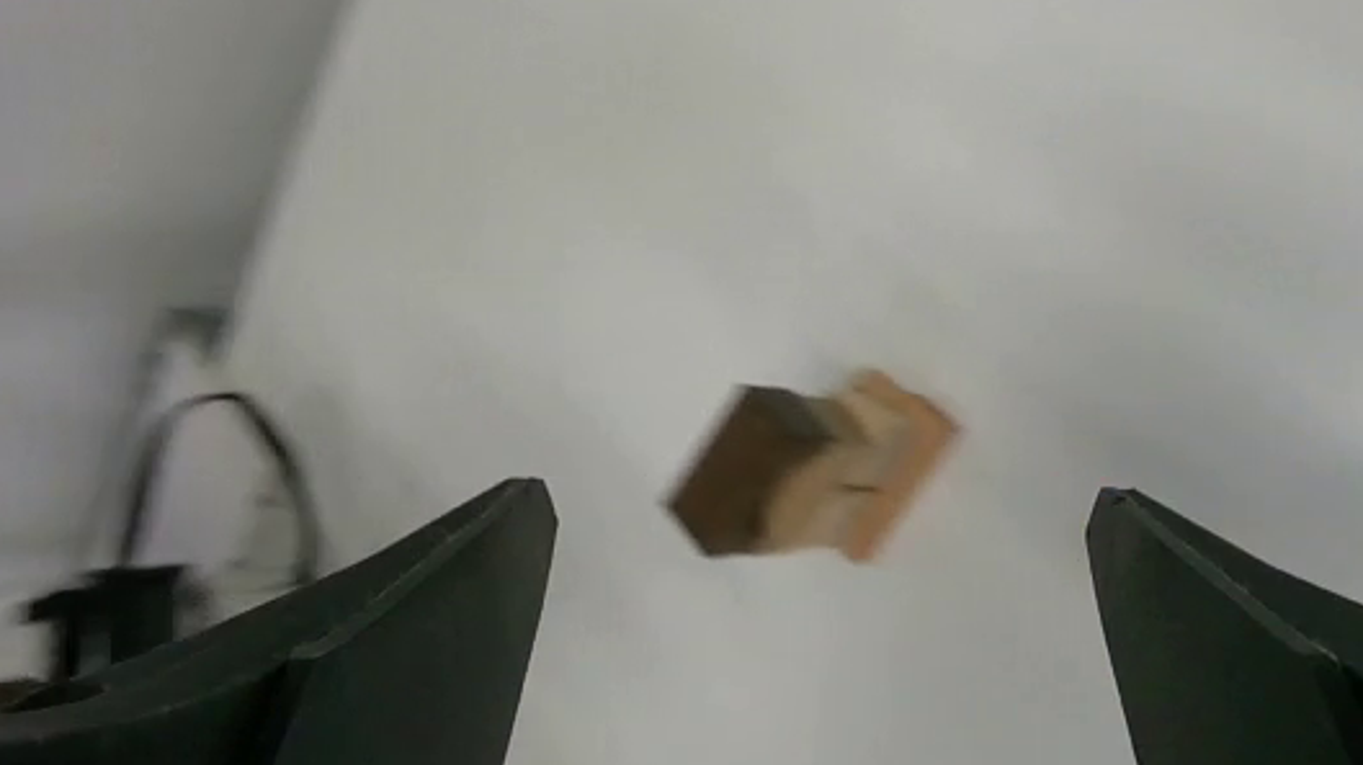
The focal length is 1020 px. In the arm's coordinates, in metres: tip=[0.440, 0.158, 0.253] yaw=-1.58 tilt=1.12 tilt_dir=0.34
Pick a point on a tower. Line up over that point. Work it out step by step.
Tower: at (812, 470)
Going straight down, the gripper lands at: (1253, 513)
Offset right in the image ≈ -0.138 m
Offset up in the image ≈ 0.019 m
Image right, in the arm's axes = (cos(yaw), sin(yaw)) = (cos(-1.58), sin(-1.58)) = (-0.009, -1.000)
Image up, in the arm's axes = (-sin(yaw), cos(yaw)) = (1.000, -0.009)
Move = offset right · image right + offset up · image up = -0.138 · (-0.009, -1.000) + 0.019 · (1.000, -0.009) = (0.020, 0.138) m
New position = tip + move = (0.440, 0.158) + (0.020, 0.138) = (0.460, 0.296) m
Length of the move = √(0.020² + 0.138²) = 0.139 m
Lined up before the move (within 0.02 m)? 0.139 ≥ 0.02, so no
